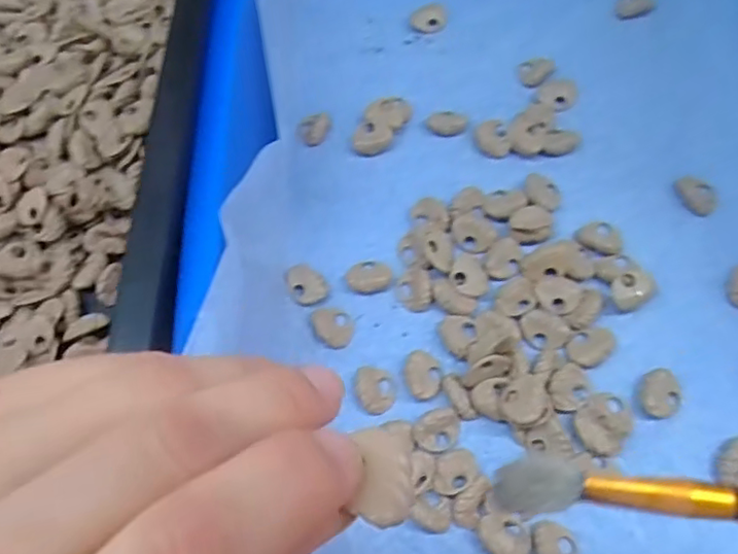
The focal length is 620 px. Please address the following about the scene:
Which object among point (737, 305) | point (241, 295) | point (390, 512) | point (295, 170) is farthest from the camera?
point (295, 170)

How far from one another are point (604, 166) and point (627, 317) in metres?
0.086

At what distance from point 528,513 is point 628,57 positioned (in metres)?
0.266

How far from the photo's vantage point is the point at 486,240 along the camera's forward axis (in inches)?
12.64

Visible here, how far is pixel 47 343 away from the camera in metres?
0.309

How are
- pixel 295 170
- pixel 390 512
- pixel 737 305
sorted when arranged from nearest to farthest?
1. pixel 390 512
2. pixel 737 305
3. pixel 295 170

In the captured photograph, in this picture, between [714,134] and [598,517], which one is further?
[714,134]

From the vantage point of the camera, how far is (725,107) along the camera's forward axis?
13.09 inches

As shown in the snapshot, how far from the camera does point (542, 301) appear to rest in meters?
0.308

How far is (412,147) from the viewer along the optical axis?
0.353 meters

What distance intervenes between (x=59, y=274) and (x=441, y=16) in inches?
10.69

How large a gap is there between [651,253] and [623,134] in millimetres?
73

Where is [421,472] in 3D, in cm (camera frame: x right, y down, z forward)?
(2.4, 8.7, 27.6)

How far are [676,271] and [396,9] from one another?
0.234 m

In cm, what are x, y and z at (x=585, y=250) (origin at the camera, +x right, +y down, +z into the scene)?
(11.3, -1.4, 32.2)

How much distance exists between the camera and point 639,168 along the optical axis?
1.092ft

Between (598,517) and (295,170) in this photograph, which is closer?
(598,517)

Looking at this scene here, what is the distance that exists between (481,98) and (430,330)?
0.482ft

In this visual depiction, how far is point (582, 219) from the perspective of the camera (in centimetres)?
32.9

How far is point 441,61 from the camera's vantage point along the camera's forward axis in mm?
379

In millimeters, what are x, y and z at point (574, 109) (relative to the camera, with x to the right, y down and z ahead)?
(118, -96, 354)

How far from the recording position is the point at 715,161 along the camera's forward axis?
12.71 inches

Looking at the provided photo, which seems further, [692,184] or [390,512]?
[692,184]
